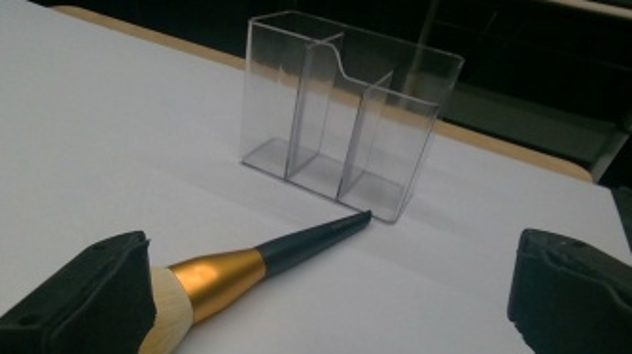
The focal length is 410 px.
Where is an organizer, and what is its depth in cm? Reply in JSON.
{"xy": [349, 88], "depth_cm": 24.3}
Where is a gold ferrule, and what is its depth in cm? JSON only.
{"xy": [218, 275], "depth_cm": 19.1}
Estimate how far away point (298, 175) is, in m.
0.295
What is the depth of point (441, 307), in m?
0.225
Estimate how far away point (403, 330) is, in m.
0.209
